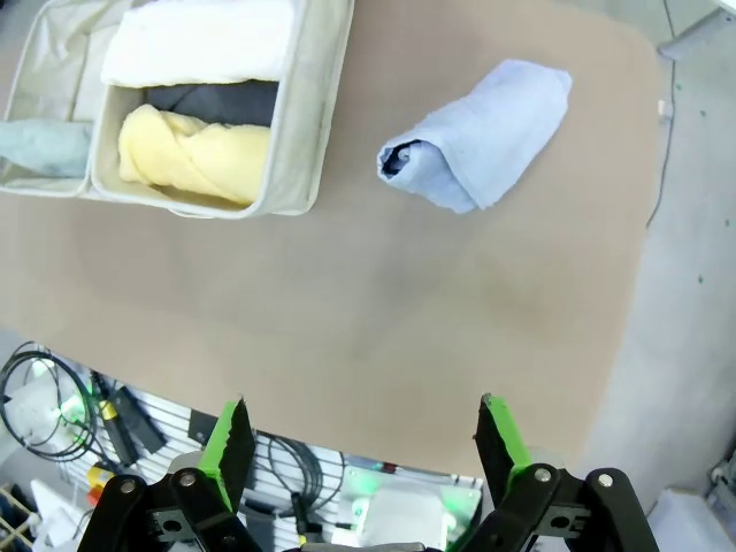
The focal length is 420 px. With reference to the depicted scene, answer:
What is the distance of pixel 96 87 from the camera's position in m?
0.476

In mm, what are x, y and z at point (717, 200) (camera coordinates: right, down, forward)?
(1296, -315, 1133)

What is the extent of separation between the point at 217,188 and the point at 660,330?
59.95 inches

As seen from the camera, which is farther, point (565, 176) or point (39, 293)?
point (39, 293)

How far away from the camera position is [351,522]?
661 mm

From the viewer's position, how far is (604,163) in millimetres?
402

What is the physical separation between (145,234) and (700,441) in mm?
2044

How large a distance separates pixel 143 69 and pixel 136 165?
113 millimetres

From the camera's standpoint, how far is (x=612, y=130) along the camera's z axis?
1.289 ft

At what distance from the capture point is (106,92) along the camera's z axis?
0.346 meters

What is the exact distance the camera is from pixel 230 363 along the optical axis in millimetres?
522

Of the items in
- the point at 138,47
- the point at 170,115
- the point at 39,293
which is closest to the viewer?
the point at 138,47

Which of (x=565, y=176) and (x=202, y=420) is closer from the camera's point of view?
(x=565, y=176)

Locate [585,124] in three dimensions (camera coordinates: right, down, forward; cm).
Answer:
(24.3, -17.9, 39.8)

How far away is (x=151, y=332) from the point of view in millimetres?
537

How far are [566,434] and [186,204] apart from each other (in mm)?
507

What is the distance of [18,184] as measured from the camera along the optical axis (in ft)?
1.304

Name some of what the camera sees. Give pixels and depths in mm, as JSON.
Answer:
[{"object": "dark grey rolled towel", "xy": [220, 100], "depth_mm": 385}, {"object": "yellow rolled towel", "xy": [196, 156], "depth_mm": 387}]
